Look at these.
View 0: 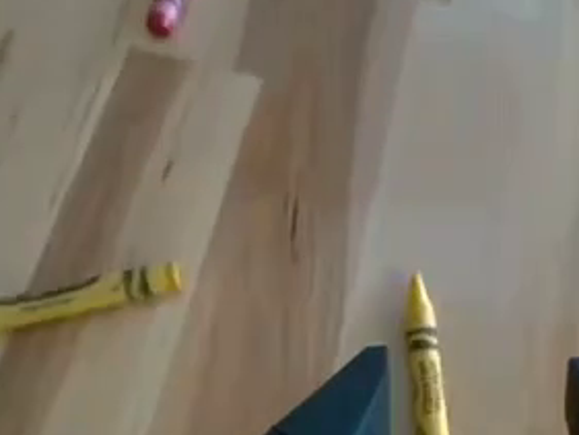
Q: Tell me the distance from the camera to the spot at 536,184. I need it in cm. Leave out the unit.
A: 20.6
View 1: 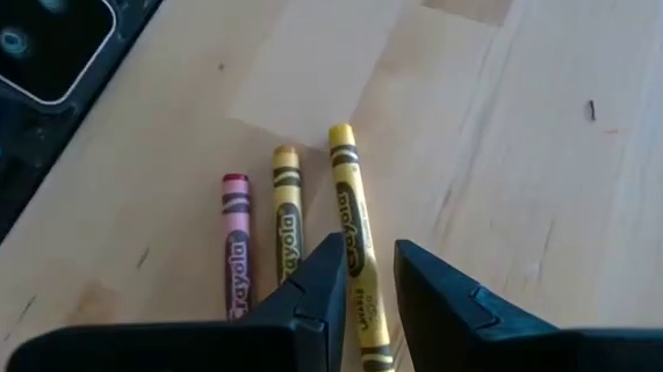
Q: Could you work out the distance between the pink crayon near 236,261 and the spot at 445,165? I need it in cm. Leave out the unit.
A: 7.3
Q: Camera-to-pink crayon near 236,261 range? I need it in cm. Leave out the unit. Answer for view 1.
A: 11.6
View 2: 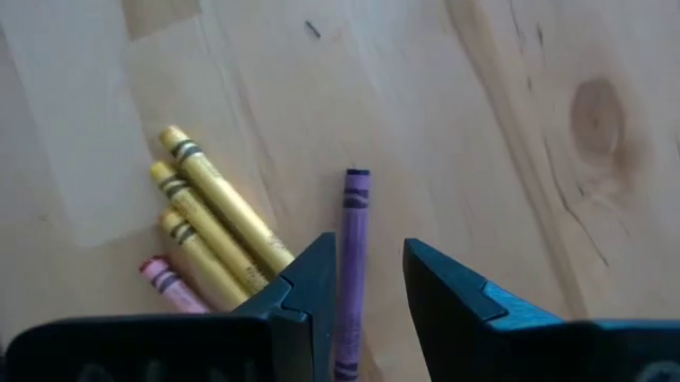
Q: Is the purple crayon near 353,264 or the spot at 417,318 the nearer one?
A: spot at 417,318
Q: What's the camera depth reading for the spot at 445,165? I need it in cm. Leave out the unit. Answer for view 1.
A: 12.3
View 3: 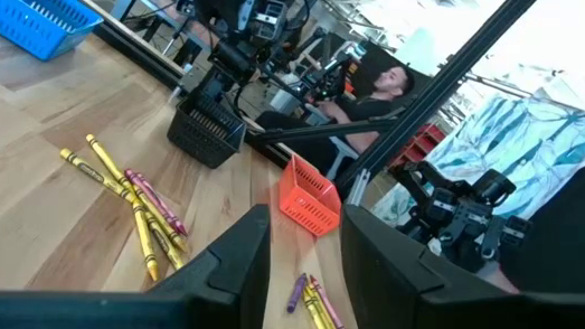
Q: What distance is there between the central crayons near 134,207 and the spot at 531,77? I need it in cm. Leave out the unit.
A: 386.8
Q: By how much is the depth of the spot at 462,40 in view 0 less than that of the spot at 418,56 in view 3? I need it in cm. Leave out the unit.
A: 366.9
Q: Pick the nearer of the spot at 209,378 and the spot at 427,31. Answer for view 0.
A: spot at 209,378
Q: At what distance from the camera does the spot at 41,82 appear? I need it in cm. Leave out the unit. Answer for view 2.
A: 13.7
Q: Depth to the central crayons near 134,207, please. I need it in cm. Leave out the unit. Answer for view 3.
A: 36.4
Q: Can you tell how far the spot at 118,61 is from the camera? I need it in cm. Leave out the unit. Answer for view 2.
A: 13.3
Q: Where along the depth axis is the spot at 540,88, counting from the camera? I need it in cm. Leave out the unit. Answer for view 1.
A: 12.7
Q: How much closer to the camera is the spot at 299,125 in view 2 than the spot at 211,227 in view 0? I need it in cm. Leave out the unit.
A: 8.1
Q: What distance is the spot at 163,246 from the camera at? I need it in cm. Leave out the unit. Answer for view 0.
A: 20.5
